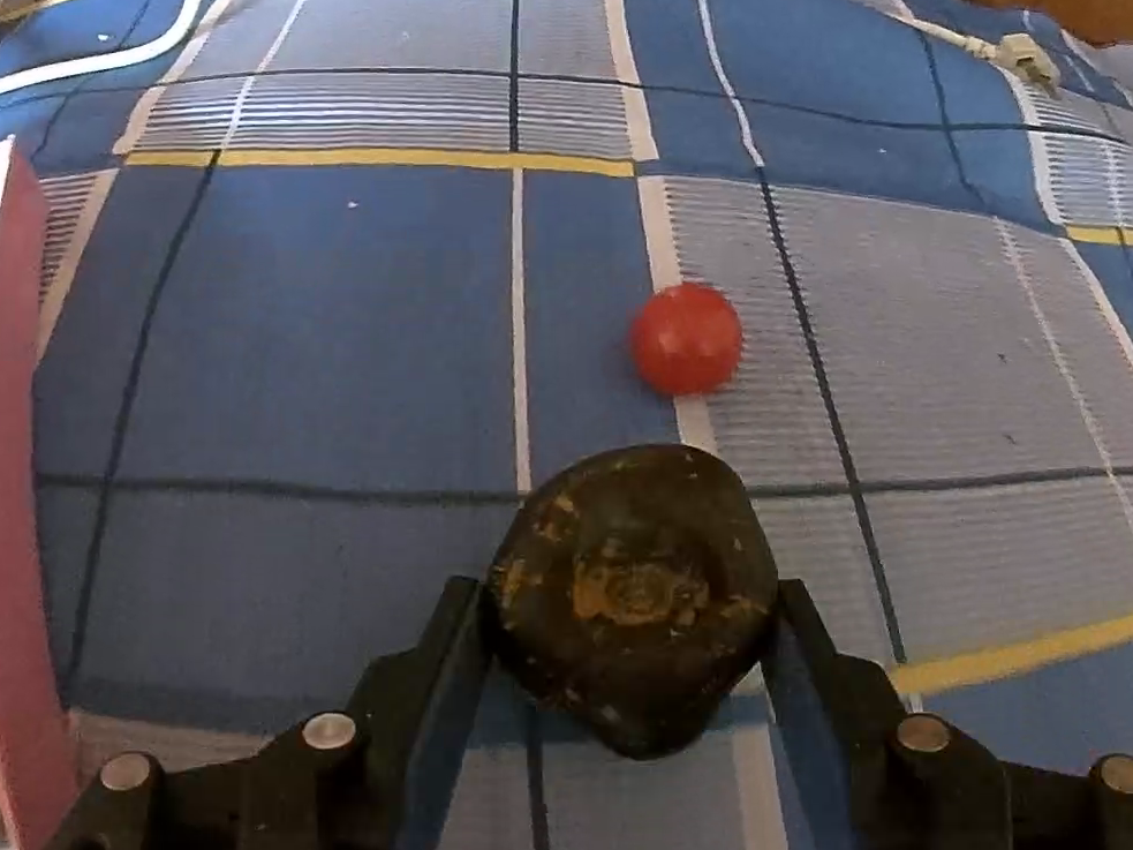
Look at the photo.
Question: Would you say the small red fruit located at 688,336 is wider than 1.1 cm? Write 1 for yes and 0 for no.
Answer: 1

